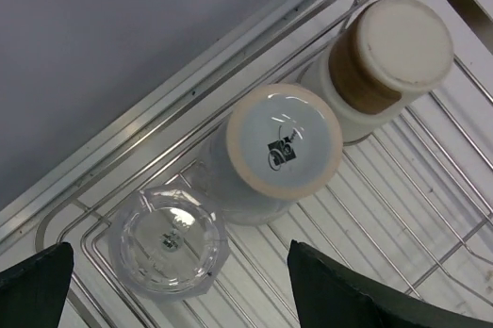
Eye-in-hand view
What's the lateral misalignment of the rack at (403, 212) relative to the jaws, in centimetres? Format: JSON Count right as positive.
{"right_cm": 19.5}

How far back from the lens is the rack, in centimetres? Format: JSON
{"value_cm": 32.8}

